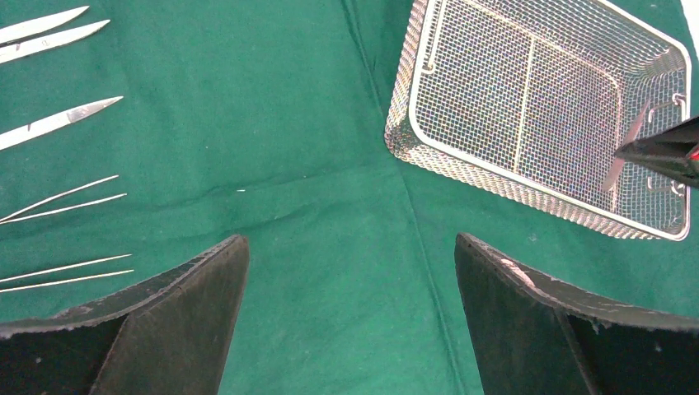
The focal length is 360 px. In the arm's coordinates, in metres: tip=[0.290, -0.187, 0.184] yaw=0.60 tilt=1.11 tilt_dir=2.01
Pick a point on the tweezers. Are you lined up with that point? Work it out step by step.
Tweezers: pixel (35, 26)
Where the gripper would land if it went straight down: (291, 258)
Error right in the picture ≈ -0.202 m
Error up in the picture ≈ 0.174 m
Picture right, in the arm's axes = (cos(yaw), sin(yaw)) = (cos(0.60), sin(0.60)) = (0.825, 0.565)
Picture up, in the arm's axes = (-sin(yaw), cos(yaw)) = (-0.565, 0.825)
Move = error right × picture right + error up × picture up = -0.202 × (0.825, 0.565) + 0.174 × (-0.565, 0.825) = (-0.265, 0.029) m
Target = tip + move = (0.290, -0.187) + (-0.265, 0.029) = (0.025, -0.158) m
Length of the move = √((-0.265)² + 0.029²) = 0.267 m
Lined up (within 0.02 m)? 0.267 ≥ 0.02, so no
